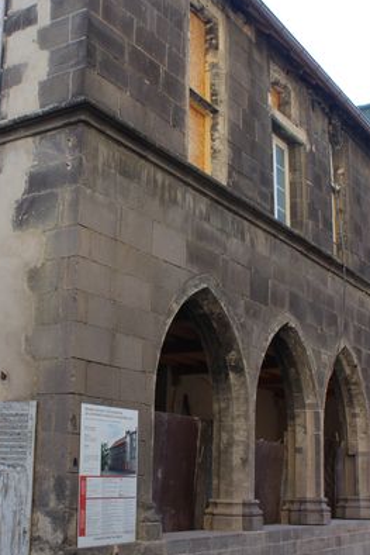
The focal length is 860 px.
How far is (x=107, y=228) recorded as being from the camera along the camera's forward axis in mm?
7768

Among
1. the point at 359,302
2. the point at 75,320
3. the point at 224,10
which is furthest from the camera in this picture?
the point at 359,302

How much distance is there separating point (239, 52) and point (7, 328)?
5077 millimetres

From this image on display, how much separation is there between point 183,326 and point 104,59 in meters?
4.89

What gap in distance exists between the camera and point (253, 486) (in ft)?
33.4

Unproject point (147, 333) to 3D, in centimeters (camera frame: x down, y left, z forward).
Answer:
(52, 36, 811)

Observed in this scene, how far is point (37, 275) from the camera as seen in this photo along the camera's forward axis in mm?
7530

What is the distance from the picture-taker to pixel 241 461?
968 cm

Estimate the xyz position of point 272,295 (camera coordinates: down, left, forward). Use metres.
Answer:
(0.22, -1.07, 10.66)

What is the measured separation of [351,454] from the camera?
13.6 metres

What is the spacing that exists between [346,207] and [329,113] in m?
1.52

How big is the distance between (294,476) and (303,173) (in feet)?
13.9

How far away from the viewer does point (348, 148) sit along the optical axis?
14.3m

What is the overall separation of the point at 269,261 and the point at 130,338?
3.32m

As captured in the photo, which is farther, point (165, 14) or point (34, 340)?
point (165, 14)

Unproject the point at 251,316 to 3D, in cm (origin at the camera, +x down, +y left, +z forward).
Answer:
(45, -77, 1010)

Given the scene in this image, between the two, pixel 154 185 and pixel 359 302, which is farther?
pixel 359 302

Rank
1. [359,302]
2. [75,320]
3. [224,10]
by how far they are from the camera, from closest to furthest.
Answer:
[75,320] → [224,10] → [359,302]

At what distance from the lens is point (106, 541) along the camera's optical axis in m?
7.22

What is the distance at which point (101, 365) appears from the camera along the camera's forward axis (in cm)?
747

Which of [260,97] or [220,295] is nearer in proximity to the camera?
[220,295]

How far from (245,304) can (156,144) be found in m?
2.47

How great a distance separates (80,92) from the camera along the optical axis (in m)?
7.66
